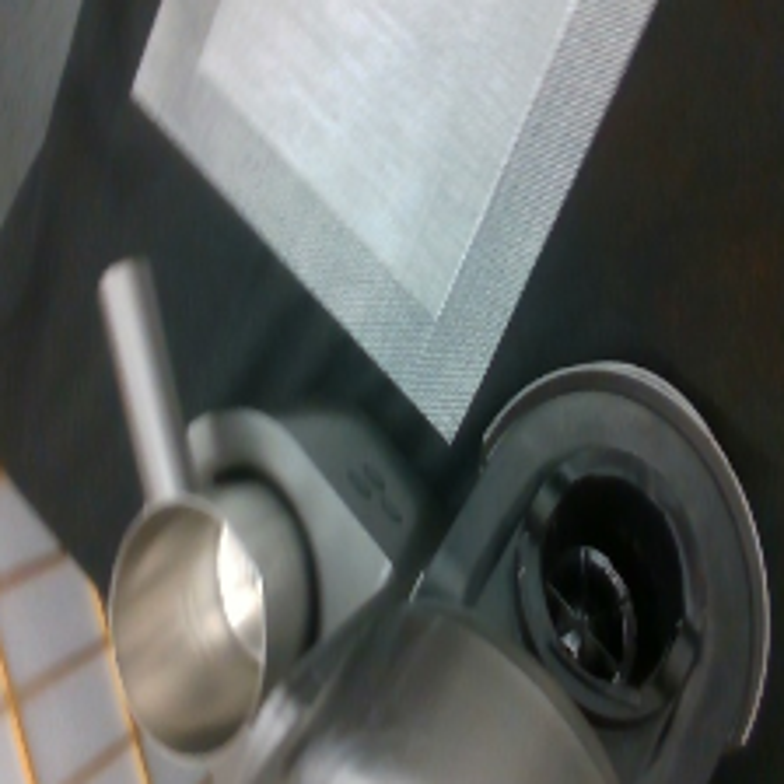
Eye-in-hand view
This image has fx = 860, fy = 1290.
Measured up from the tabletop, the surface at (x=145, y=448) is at 18 centimetres.
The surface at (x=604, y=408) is 25 centimetres above the tabletop.
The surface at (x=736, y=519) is 25 centimetres above the tabletop.
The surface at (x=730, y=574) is 26 centimetres above the tabletop.
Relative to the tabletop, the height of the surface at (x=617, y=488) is 26 centimetres.
